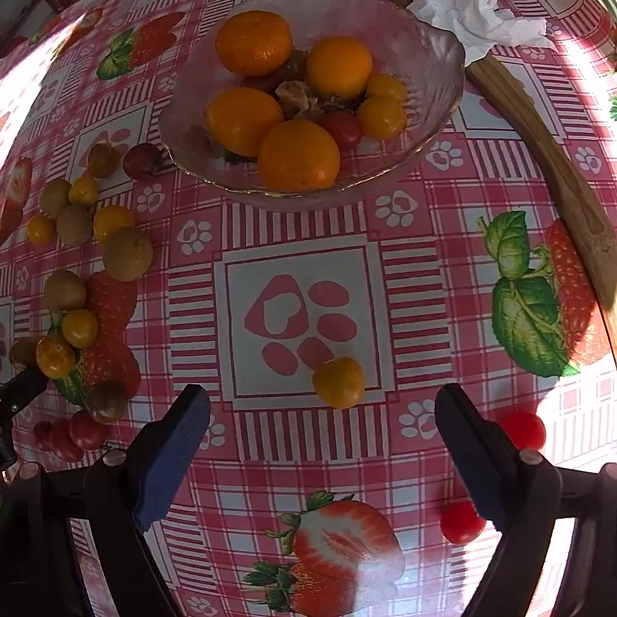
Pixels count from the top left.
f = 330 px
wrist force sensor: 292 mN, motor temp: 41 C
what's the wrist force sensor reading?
The wrist force sensor reads 292 mN.
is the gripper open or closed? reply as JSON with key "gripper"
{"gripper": "open"}
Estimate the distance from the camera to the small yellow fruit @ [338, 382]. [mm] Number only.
124
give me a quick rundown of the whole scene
A table has a red and white checked cloth printed with strawberries and paw prints. A clear bowl of orange and smaller fruits is at the top, with more small round fruits grouped on the left and a few loose elsewhere. A wooden utensil handle and a crumpled white tissue are at the upper right.
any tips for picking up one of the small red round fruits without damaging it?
Close slowly with low grip force and stop at first firm contact, since the skin can split.
